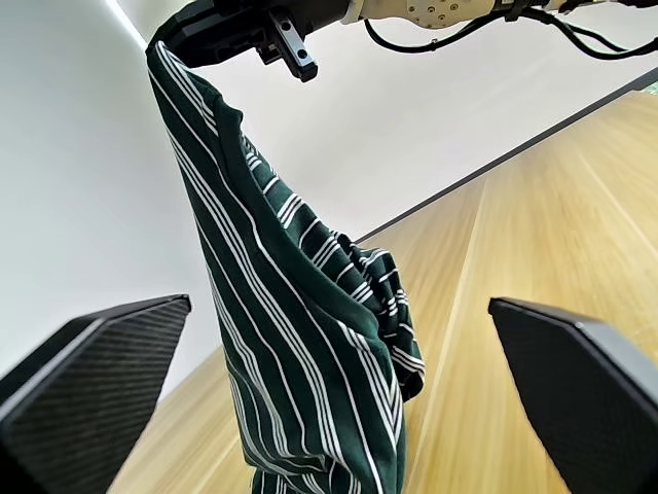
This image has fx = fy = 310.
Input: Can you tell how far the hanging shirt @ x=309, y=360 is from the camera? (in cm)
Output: 17 centimeters
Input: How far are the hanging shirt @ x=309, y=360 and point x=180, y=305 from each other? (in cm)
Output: 9 centimeters
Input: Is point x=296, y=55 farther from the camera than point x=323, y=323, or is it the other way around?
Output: point x=296, y=55
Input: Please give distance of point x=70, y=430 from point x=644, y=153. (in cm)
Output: 53 centimeters
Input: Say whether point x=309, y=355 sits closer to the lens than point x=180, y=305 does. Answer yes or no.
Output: no
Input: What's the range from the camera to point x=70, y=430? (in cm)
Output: 5 centimeters
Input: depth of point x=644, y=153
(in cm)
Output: 36 centimeters
